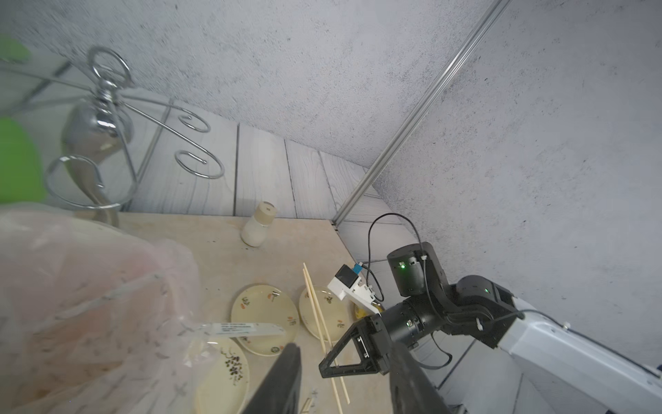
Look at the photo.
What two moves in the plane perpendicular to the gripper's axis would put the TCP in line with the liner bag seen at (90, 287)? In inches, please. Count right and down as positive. -8.3, 1.9
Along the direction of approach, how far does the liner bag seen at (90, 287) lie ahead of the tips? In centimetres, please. 8.9
